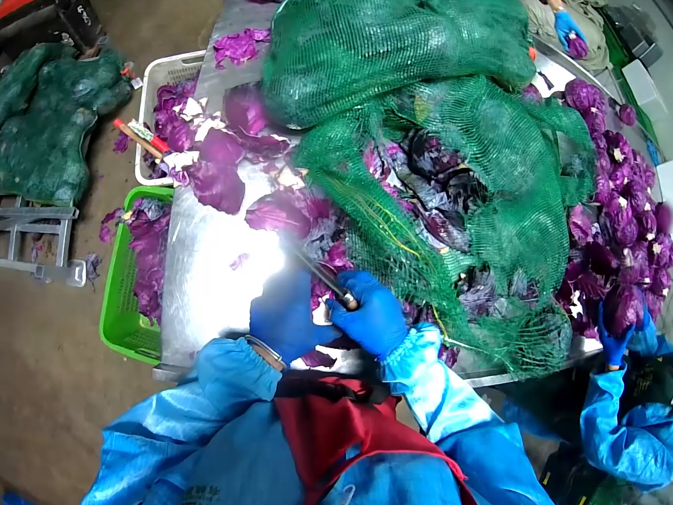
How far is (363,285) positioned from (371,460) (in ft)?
0.694

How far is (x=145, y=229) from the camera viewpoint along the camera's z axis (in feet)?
2.998

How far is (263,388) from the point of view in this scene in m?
0.311

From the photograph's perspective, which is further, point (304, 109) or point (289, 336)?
point (304, 109)

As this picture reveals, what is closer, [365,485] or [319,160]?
[365,485]

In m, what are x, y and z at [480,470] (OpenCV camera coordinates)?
(0.166, 0.227, 0.241)

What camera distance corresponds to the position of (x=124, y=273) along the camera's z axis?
0.893 m

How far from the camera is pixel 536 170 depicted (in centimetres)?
50.1

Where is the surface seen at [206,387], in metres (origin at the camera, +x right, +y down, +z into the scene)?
(-0.141, 0.152, 0.296)

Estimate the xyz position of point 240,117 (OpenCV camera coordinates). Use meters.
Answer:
(-0.153, -0.227, 0.458)

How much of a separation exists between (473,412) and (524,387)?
25.39 inches

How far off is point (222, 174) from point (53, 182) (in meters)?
0.926

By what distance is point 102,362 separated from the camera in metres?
0.965

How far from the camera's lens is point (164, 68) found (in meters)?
0.954

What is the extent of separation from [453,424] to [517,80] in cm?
65.0

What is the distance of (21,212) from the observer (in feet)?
2.429

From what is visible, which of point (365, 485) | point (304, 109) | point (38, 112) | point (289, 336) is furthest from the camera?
point (38, 112)

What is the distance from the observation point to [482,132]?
0.493 meters

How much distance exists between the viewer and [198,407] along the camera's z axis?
0.287 metres

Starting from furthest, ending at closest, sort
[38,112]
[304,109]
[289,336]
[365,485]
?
[38,112], [304,109], [289,336], [365,485]

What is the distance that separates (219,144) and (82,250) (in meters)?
1.058

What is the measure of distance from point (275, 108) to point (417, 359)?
416 mm

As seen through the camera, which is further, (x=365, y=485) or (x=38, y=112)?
(x=38, y=112)
